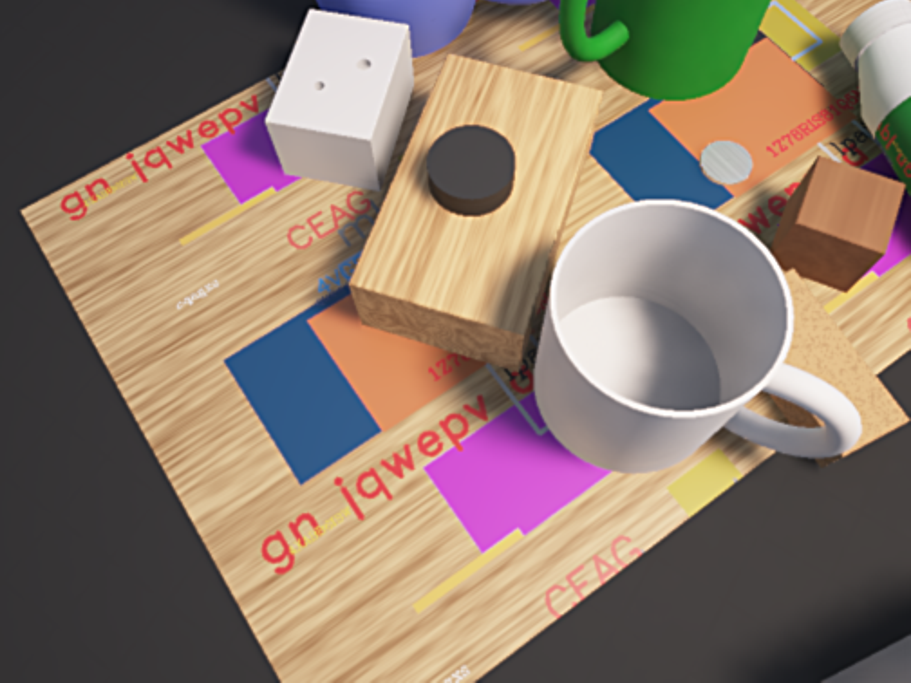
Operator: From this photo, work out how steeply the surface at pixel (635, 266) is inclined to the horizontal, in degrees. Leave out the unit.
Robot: 90
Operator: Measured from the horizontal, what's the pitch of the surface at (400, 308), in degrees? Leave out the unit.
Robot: 89
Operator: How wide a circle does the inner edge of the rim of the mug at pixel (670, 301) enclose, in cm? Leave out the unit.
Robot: 6.9
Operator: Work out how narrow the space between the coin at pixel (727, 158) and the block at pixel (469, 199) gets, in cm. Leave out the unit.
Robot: 4.8
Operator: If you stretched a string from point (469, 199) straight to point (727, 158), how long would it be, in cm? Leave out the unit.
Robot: 13.2
